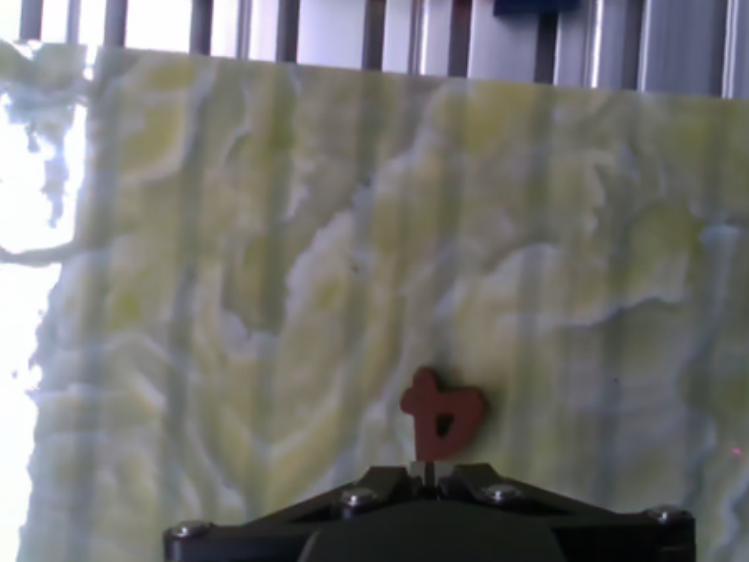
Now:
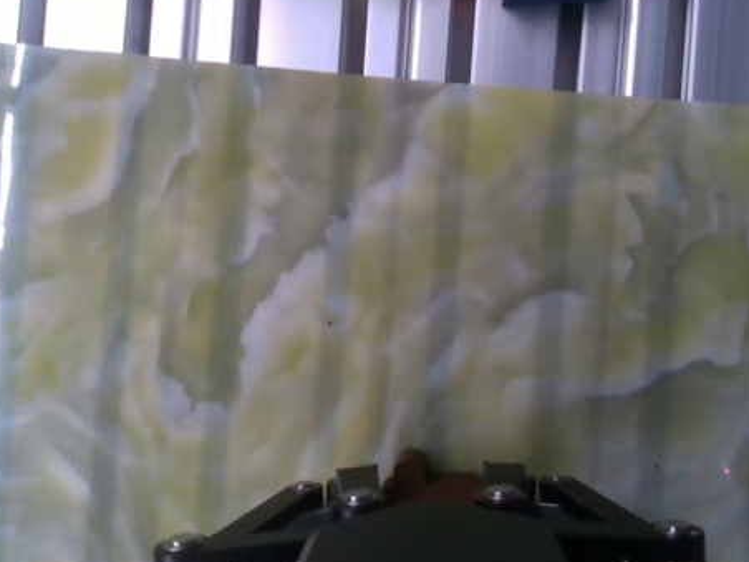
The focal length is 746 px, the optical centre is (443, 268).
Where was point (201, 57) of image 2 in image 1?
[252, 55]
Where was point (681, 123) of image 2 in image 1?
[636, 109]
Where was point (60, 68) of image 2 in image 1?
[139, 65]
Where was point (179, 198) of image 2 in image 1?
[235, 169]
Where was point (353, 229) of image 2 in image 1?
[375, 194]
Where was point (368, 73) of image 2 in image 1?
[386, 69]
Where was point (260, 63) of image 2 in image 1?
[300, 61]
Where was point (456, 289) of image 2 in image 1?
[456, 242]
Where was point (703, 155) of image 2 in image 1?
[654, 134]
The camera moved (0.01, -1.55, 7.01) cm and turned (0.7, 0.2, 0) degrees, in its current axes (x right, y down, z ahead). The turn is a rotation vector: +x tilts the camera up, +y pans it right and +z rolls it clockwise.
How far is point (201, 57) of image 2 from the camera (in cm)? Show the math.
Match in image 1: (252, 55)
Lens distortion: small
Without the rotation = (252, 55) rotated by (-0.7, -0.2, 0) degrees = (250, 65)
Shift in x = 250 - 201 = 49 px
Pixels from centre = 250 - 443 = -193 px
Depth = (focal length · move right - pixels from centre · move ahead) / shift = (746 · 0.01 - (-193) · 7.01) / 49 = (7.46 - (-1352.93)) / 49 = 1360.39 / 49 = 27.8 cm
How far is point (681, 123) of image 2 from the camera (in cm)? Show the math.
Match in image 1: (636, 109)
Lens distortion: small
Without the rotation = (636, 109) rotated by (-0.7, -0.2, 0) degrees = (633, 119)
Shift in x = 633 - 681 = -48 px
Pixels from centre = 633 - 443 = 190 px
Depth = (focal length · move right - pixels from centre · move ahead) / shift = (746 · 0.01 - 190 · 7.01) / (-48) = (7.46 - 1331.9) / (-48) = -1324.44 / (-48) = 27.6 cm
